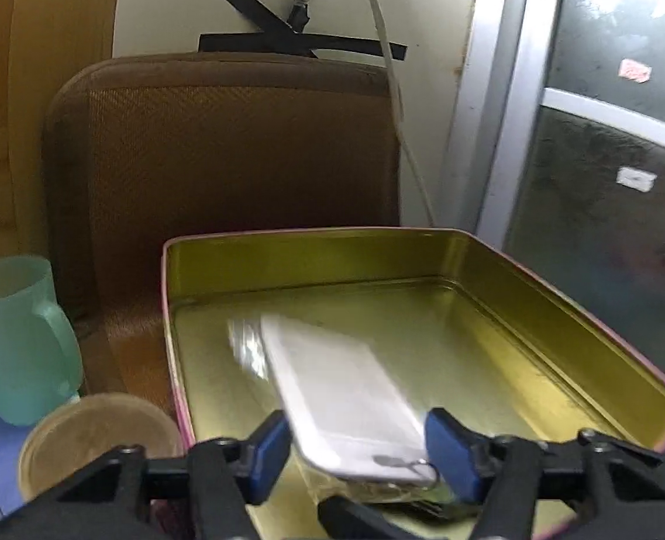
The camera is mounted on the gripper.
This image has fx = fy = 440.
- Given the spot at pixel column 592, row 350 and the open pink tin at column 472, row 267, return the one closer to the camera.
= spot at pixel column 592, row 350
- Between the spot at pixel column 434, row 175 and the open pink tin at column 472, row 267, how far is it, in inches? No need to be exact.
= 7
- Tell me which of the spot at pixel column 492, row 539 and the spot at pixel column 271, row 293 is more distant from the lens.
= spot at pixel column 271, row 293
